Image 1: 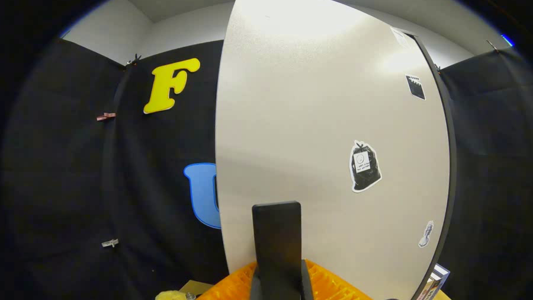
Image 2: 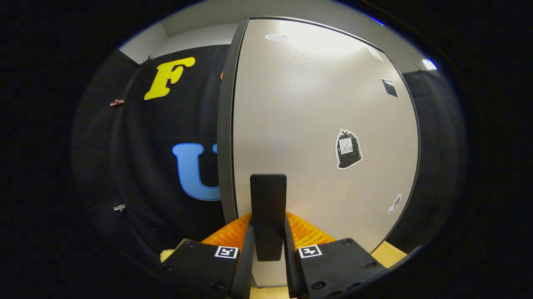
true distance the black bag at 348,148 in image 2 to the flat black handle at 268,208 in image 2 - 0.128 m
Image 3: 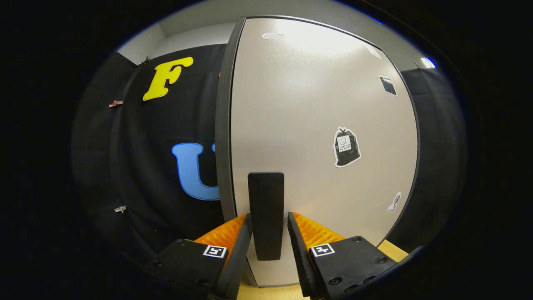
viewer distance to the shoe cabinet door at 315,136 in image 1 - 0.164 m
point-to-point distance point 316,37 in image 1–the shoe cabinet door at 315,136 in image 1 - 0.134 m
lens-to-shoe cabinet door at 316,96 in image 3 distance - 0.151 m
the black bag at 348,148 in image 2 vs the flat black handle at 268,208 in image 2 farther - The black bag
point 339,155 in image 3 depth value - 0.160 m
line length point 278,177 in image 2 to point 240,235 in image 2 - 0.070 m
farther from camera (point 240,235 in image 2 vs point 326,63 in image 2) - Point 326,63 in image 2
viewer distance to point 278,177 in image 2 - 0.119 m
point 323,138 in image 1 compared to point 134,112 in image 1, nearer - Point 323,138 in image 1
